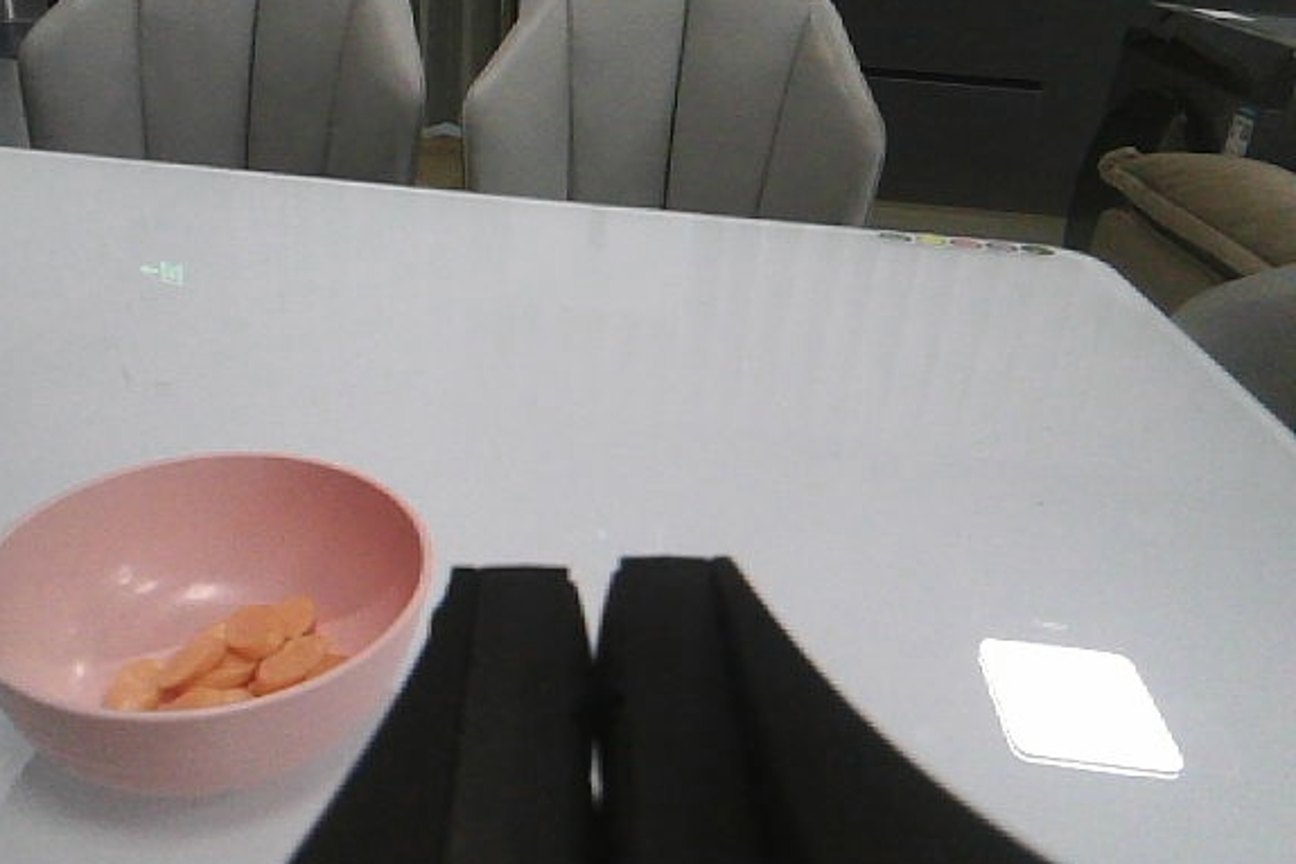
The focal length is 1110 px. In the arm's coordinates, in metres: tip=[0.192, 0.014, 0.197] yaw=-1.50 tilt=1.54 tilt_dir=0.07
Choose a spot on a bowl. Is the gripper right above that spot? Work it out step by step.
Bowl: pixel (145, 556)
Going straight down, the gripper lands at: (596, 649)
Offset right in the image ~ -0.140 m
Offset up in the image ~ 0.214 m
Image right, in the arm's axes = (cos(yaw), sin(yaw)) = (cos(-1.50), sin(-1.50)) = (0.071, -0.997)
Image up, in the arm's axes = (-sin(yaw), cos(yaw)) = (0.997, 0.071)
Move = offset right * image right + offset up * image up = -0.140 * (0.071, -0.997) + 0.214 * (0.997, 0.071) = (0.203, 0.155) m
Goal = tip + move = (0.192, 0.014) + (0.203, 0.155) = (0.395, 0.169) m
Distance to move = sqrt(0.203**2 + 0.155**2) = 0.255 m
Lined up (within 0.02 m)? 0.255 >= 0.02, so no
